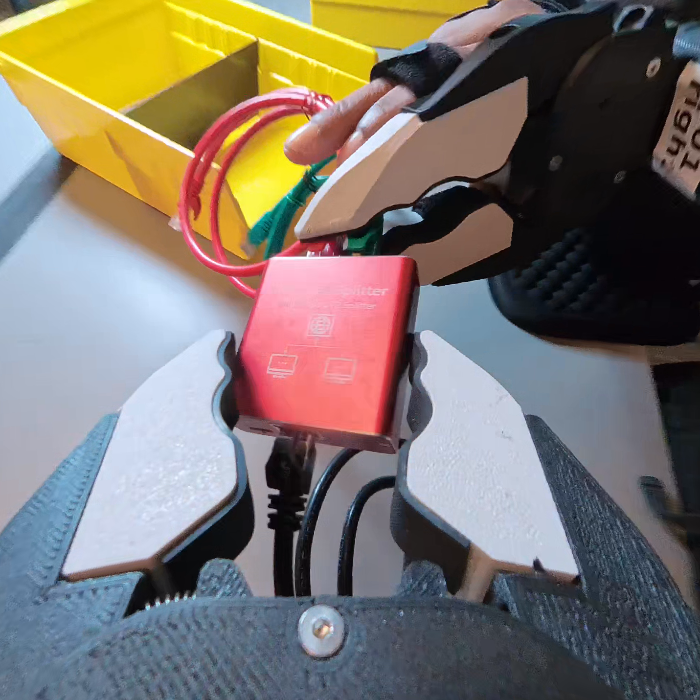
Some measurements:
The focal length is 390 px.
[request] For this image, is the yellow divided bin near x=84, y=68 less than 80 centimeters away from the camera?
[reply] yes
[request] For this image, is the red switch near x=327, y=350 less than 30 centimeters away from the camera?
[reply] yes
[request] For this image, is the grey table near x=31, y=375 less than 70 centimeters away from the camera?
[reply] yes
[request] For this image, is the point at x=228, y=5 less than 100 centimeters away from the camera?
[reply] yes
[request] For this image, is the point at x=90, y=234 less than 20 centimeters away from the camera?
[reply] no
